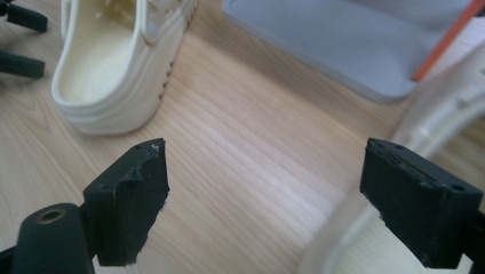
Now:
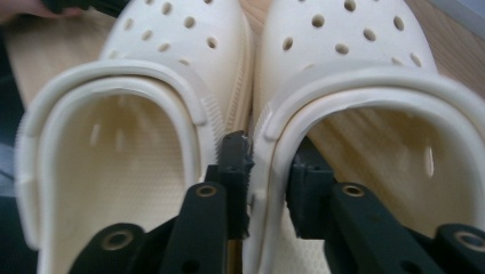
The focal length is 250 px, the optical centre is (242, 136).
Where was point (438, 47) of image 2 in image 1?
[242, 51]
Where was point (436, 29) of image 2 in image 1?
[240, 41]
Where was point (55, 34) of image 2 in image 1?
out of view
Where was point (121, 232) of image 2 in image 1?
on the gripper
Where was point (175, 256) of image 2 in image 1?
on the gripper
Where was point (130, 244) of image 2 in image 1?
on the gripper
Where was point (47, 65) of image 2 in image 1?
out of view
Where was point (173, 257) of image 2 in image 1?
on the gripper
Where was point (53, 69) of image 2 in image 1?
out of view
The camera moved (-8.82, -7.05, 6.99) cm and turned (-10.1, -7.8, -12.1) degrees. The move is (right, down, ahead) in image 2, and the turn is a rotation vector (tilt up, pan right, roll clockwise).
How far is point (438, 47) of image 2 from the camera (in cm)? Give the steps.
In image 1: (242, 51)
Lens distortion: small
With the camera's turn undone = (242, 51) rotated by (10.1, 7.8, 12.1) degrees = (302, 3)
Disparity in x = 302 - 438 = -136 px
Pixels from centre = 302 - 242 = 60 px
Depth = (focal length × move right - pixels from centre × move ahead) / disparity = (250 × (-8.82) - 60 × 6.99) / (-136) = (-2205 - 419.4) / (-136) = -2624.4 / (-136) = 19.3 cm
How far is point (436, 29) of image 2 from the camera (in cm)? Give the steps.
In image 1: (240, 41)
Lens distortion: small
With the camera's turn undone = (240, 41) rotated by (10.1, 7.8, 12.1) degrees = (303, -10)
Disparity in x = 303 - 436 = -133 px
Pixels from centre = 303 - 242 = 61 px
Depth = (focal length × move right - pixels from centre × move ahead) / disparity = (250 × (-8.82) - 61 × 6.99) / (-133) = (-2205 - 426.39) / (-133) = -2631.39 / (-133) = 19.8 cm
